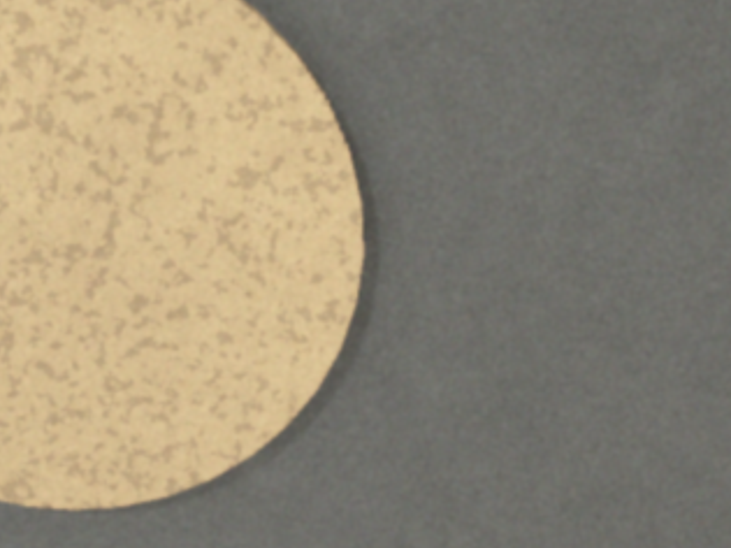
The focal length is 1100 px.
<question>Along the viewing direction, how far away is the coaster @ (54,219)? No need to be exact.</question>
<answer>150 millimeters</answer>
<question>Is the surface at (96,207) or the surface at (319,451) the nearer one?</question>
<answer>The surface at (96,207)</answer>
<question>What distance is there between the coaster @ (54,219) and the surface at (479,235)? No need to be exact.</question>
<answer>60 millimeters</answer>
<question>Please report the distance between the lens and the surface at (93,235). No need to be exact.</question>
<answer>151 millimeters</answer>
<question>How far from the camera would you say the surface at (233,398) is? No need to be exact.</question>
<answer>163 millimeters</answer>
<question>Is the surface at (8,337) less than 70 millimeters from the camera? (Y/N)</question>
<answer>N</answer>
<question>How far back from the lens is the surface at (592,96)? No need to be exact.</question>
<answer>155 millimeters</answer>
